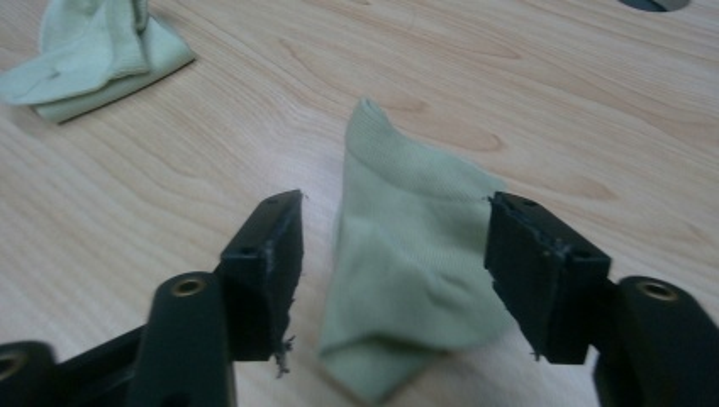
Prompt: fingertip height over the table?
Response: about 0.037 meters

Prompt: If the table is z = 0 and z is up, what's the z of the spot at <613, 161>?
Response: about 0.000 meters

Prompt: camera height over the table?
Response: about 0.138 meters

